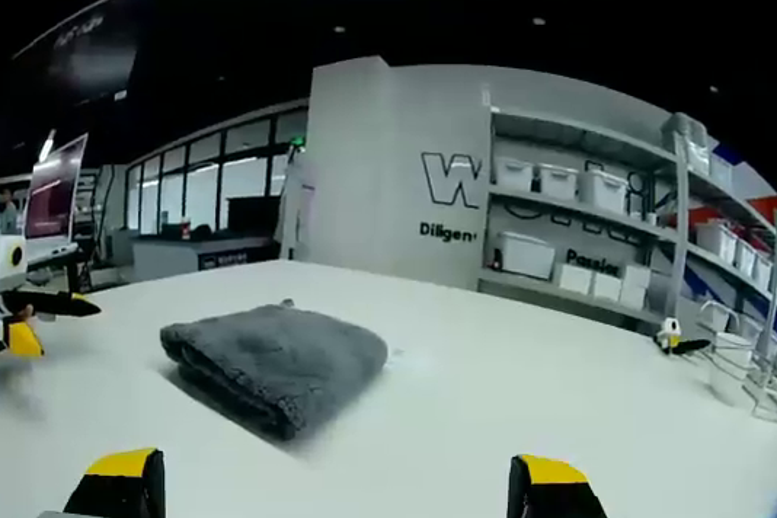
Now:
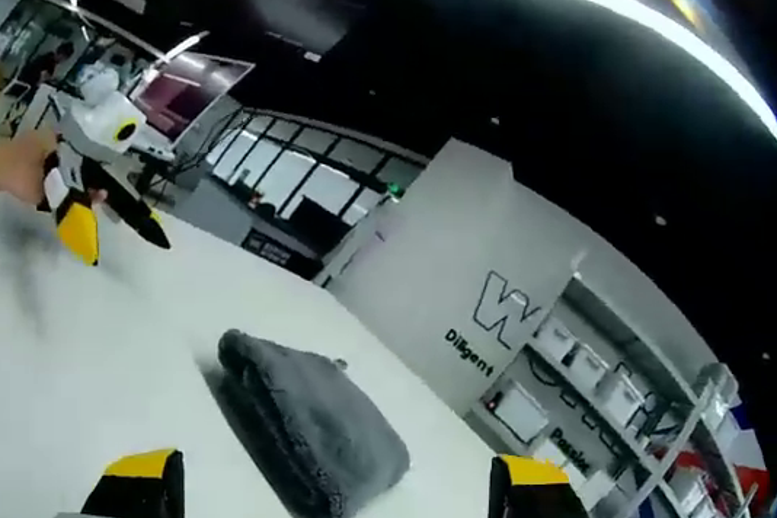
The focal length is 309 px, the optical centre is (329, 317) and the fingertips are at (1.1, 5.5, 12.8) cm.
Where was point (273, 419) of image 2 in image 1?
[216, 371]
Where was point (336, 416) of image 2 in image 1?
[265, 337]
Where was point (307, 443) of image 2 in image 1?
[243, 371]
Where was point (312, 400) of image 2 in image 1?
[237, 337]
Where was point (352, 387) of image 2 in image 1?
[293, 312]
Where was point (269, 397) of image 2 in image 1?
[205, 357]
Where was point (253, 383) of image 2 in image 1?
[191, 355]
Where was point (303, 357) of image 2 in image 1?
[240, 314]
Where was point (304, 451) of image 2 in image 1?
[243, 380]
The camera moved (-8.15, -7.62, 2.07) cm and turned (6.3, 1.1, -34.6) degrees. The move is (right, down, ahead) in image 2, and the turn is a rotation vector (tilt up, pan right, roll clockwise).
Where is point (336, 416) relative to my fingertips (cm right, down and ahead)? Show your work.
In image 1: (265, 337)
Lens distortion: small
Without the rotation = (265, 337) rotated by (-6.3, -1.1, 34.6) degrees = (249, 327)
Disparity in y = 327 − 416 = -89 px
Pixels from centre = 327 − 317 = 10 px
Depth = (focal length × move down − pixels from centre × move ahead) ÷ disparity = (309 × (-7.62) − 10 × 2.07) ÷ (-89) = (-2354.58 − 20.7) ÷ (-89) = -2375.28 ÷ (-89) = 26.7 cm
Right of the camera ≈ 0.7 cm
Down from the camera ≈ 8.9 cm
From the fingertips = (right, down, depth) − fingertips = (0.7, 8.9, 26.7) − (1.1, 5.5, 12.8) = (-0.4, 3.4, 13.9) cm
Between the fingers? no
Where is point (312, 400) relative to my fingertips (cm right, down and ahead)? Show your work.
In image 1: (237, 337)
Lens distortion: small
Without the rotation = (237, 337) rotated by (-6.3, -1.1, 34.6) degrees = (226, 311)
Disparity in y = 311 − 400 = -89 px
Pixels from centre = 311 − 317 = -6 px
Depth = (focal length × move down − pixels from centre × move ahead) ÷ disparity = (309 × (-7.62) − (-6) × 2.07) ÷ (-89) = (-2354.58 − (-12.42)) ÷ (-89) = -2342.16 ÷ (-89) = 26.3 cm
Right of the camera ≈ -1.5 cm
Down from the camera ≈ 7.3 cm
From the fingertips = (right, down, depth) − fingertips = (-1.5, 7.3, 26.3) − (1.1, 5.5, 12.8) = (-2.6, 1.8, 13.5) cm
Between the fingers? no
